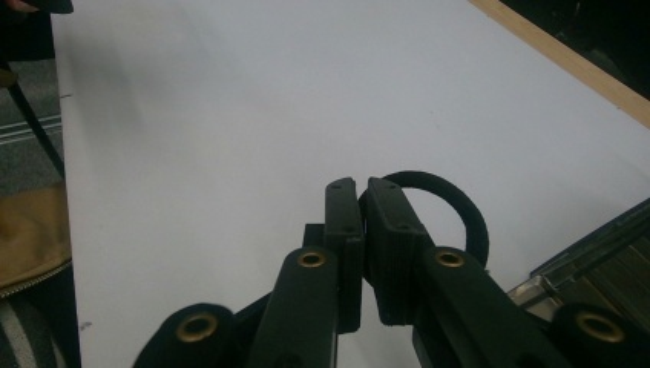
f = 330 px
1. Determine whether the spot at pixel <566, 37> or the spot at pixel <221, 128> is closer to the camera.
spot at pixel <221, 128>
2. Determine whether the spot at pixel <299, 98> or the spot at pixel <221, 289> is closer to the camera.
spot at pixel <221, 289>
3. Determine whether the spot at pixel <189, 203> or the spot at pixel <177, 108> is closer to the camera.
spot at pixel <189, 203>
4. How far away does the spot at pixel <284, 223> sit from the point where this was shot? I need it in centimeters. No need to be exact. Leave out the unit.
23
5. Could you work out the distance between the spot at pixel <177, 108> and the spot at pixel <284, 223>? I need it in centimeters. No need to be exact. Leave out the unit.
14
